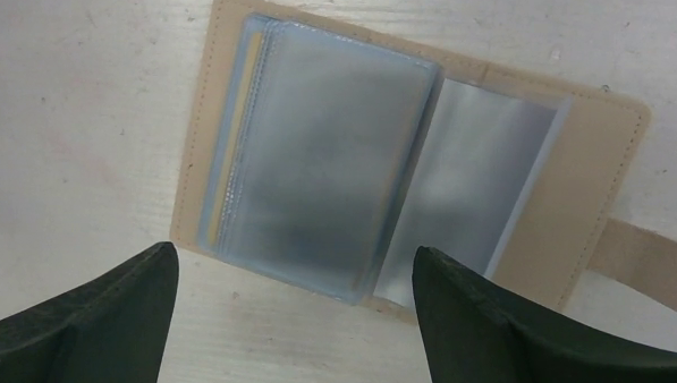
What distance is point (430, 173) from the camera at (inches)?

7.5

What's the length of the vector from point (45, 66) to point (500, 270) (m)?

0.202

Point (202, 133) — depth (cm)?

19.2

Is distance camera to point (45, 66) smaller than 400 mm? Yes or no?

yes

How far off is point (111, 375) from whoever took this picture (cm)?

9.3

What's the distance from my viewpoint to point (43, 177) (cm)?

20.6

